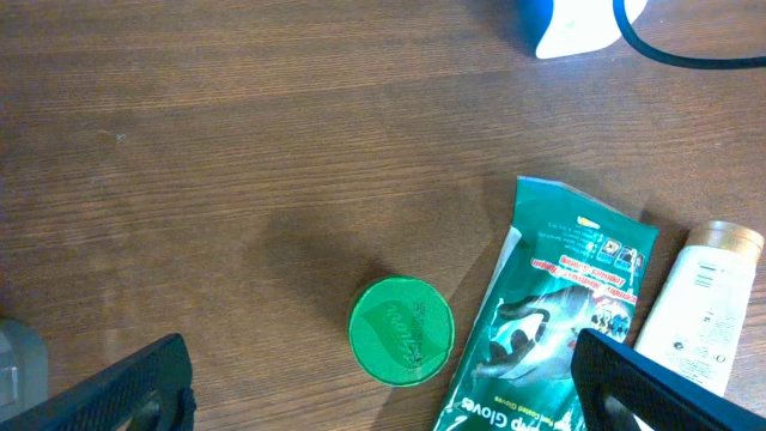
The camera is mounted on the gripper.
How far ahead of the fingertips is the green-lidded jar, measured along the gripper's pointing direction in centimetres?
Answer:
12.1 cm
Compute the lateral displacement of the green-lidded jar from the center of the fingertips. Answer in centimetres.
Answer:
Right by 1.1 cm
